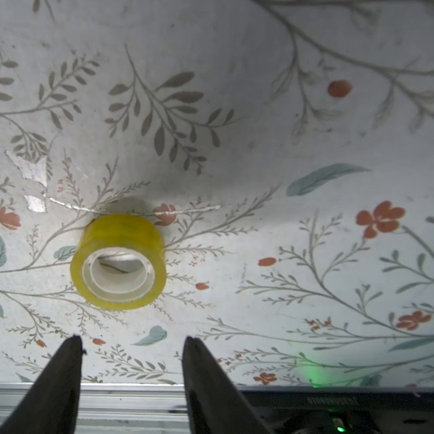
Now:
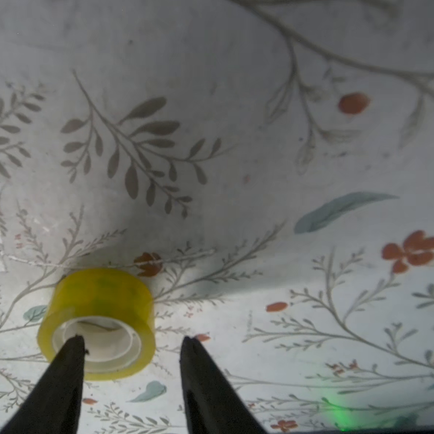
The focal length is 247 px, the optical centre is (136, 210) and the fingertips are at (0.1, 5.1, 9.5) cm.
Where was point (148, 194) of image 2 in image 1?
[171, 153]
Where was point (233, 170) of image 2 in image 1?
[242, 137]
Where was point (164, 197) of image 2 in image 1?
[184, 156]
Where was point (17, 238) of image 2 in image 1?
[59, 182]
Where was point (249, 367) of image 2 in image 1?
[239, 318]
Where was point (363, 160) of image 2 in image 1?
[344, 136]
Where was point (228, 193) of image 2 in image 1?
[236, 156]
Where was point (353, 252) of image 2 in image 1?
[332, 216]
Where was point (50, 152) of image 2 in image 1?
[98, 110]
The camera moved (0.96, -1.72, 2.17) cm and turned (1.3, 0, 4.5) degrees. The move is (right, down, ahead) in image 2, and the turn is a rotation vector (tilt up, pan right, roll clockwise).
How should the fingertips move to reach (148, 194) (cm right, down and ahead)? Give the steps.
Match in image 1: (171, 153)
Lens distortion: small
With the camera's turn undone = (171, 153) rotated by (-1.3, 0, -4.5) degrees = (166, 156)
Disparity in y = 156 - 194 = -38 px
Pixels from centre = 156 - 210 = -54 px
Depth = (focal length · move down - pixels from centre · move ahead) / disparity = (247 · (-1.72) - (-54) · 2.17) / (-38) = (-424.84 - (-117.18)) / (-38) = -307.66 / (-38) = 8.1 cm
Right of the camera = (x - centre x) · depth / focal length = (148 - 136) · 8.1 / 247 = 0.4 cm
Down from the camera = (y - centre y) · depth / focal length = (194 - 210) · 8.1 / 247 = -0.5 cm
From the fingertips = (right, down, depth) - fingertips = (0.4, -0.5, 8.1) - (0.1, 5.1, 9.5) = (0.3, -5.6, -1.4) cm
Between the fingers? no
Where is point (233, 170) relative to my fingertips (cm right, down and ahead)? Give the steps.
Match in image 1: (242, 137)
Lens distortion: small, but non-square pixels can throw off triangulation
Estimated depth ≈ 8.3 cm
Right of the camera = (x - centre x) · depth / focal length = (233 - 136) · 8.3 / 247 = 3.3 cm
Down from the camera = (y - centre y) · depth / focal length = (170 - 210) · 8.3 / 247 = -1.3 cm
From the fingertips = (right, down, depth) - fingertips = (3.3, -1.3, 8.3) - (0.1, 5.1, 9.5) = (3.2, -6.4, -1.2) cm
Between the fingers? no
